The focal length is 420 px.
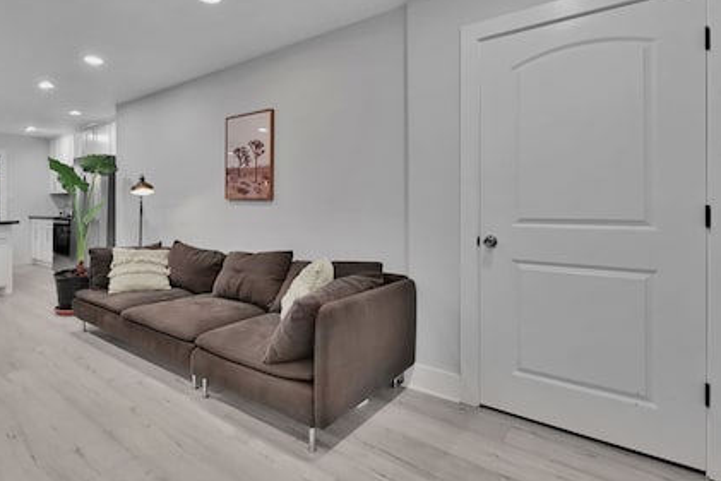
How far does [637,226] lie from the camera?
6.74 ft

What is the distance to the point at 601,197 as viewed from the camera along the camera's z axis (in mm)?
2113

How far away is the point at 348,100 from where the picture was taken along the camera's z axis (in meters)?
3.06

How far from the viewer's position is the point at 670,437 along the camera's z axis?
2050mm

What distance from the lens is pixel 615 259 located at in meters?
2.10

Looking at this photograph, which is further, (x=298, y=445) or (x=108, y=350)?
(x=108, y=350)

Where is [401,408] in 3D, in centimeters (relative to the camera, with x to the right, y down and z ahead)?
(22, 95, 255)

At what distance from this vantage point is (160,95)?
464 centimetres

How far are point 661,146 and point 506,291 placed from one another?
1004 mm

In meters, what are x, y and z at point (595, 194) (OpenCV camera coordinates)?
(1.14, -0.24, 2.13)

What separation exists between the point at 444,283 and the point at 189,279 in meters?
2.32

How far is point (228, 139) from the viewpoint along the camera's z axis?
3885 millimetres

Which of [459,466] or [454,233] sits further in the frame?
[454,233]

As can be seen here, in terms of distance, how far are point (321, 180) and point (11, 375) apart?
8.19 ft

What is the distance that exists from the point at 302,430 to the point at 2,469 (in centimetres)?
132

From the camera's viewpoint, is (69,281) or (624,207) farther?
(69,281)

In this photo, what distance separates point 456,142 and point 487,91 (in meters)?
0.33

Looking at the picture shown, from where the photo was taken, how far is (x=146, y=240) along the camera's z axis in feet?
16.3

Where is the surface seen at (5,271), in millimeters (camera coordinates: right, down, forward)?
(-4527, 381, 5146)

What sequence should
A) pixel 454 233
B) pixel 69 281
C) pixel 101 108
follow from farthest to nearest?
1. pixel 101 108
2. pixel 69 281
3. pixel 454 233

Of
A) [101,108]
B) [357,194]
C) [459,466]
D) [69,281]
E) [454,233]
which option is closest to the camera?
[459,466]

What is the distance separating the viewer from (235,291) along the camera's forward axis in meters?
3.34

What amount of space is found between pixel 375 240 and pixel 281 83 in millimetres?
1615
